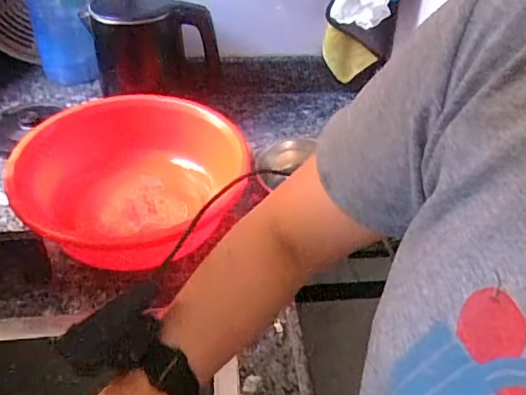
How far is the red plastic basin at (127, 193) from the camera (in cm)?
70.3
